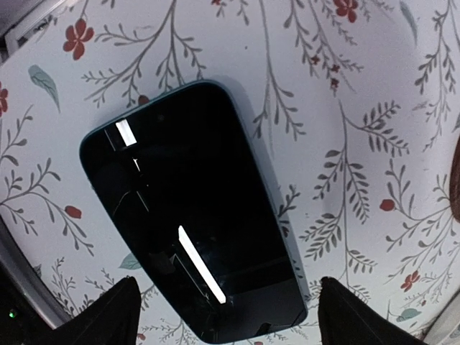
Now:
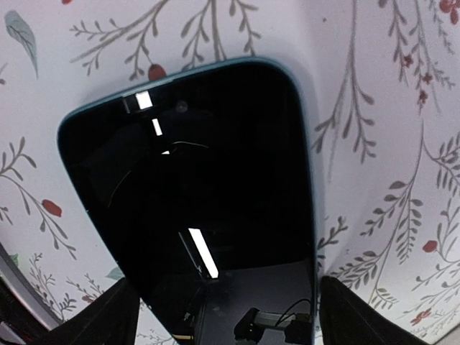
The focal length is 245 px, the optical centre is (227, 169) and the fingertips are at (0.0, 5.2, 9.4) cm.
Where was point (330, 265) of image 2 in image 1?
[296, 229]
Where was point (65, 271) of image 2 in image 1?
[84, 270]
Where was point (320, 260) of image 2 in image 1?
[286, 225]
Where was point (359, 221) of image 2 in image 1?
[308, 187]
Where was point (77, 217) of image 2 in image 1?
[95, 215]
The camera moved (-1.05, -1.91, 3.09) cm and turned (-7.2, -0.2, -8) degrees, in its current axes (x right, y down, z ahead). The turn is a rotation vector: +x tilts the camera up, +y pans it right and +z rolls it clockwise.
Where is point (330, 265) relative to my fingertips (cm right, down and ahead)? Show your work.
In image 1: (296, 229)
Lens distortion: too large to triangulate
Depth ≈ 8.8 cm
Right of the camera ≈ 4.1 cm
Down from the camera ≈ 3.9 cm
From the fingertips = (right, down, depth) - fingertips = (4.1, 3.9, 8.8) - (0.0, 5.2, 9.4) = (4.1, -1.3, -0.6) cm
Between the fingers? maybe
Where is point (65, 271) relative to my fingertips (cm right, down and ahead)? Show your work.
In image 1: (84, 270)
Lens distortion: too large to triangulate
Depth ≈ 9.9 cm
Right of the camera ≈ -8.3 cm
Down from the camera ≈ 5.2 cm
From the fingertips = (right, down, depth) - fingertips = (-8.3, 5.2, 9.9) - (0.0, 5.2, 9.4) = (-8.3, 0.0, 0.5) cm
Between the fingers? no
